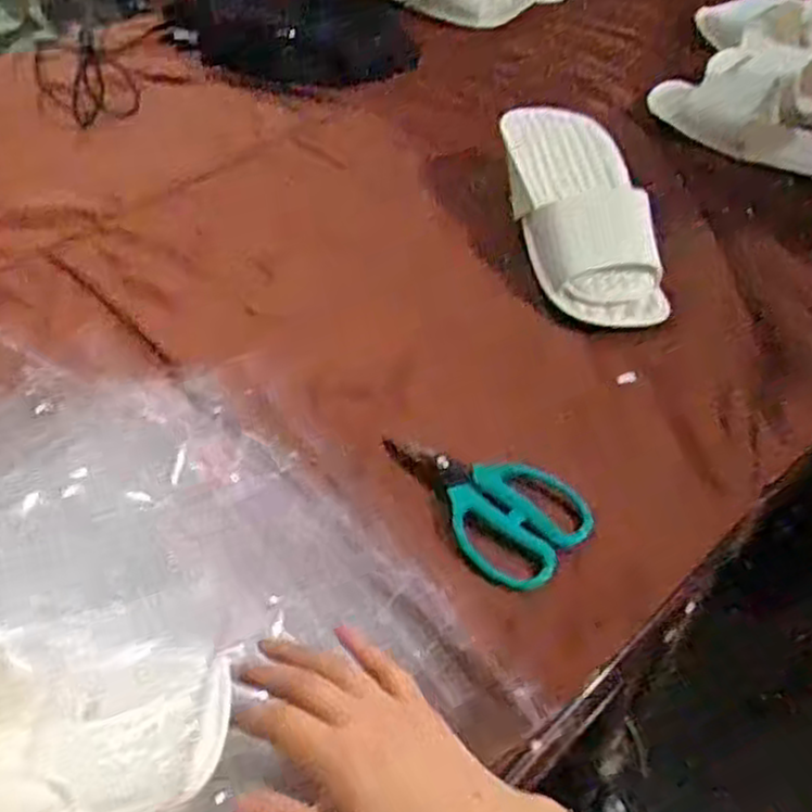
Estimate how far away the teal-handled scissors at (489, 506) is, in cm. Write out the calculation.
Edges: (383, 438), (545, 584)
Physical span across the line of sight ~ 14.5 cm
Apparent span = sqrt((545 - 383)**2 + (584 - 438)**2) = 218 px
Focal length ~ 850 px
Distance from the camera = focal length * physical span / apparent span = 850 * 14.5 / 218 = 56.5 cm
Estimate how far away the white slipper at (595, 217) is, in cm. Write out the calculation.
Edges: (561, 108), (605, 327)
Physical span across the line of sight ~ 19.3 cm
Apparent span = sqrt((605 - 561)**2 + (327 - 108)**2) = 223 px
Distance from the camera = focal length * physical span / apparent span = 850 * 19.3 / 223 = 73.6 cm
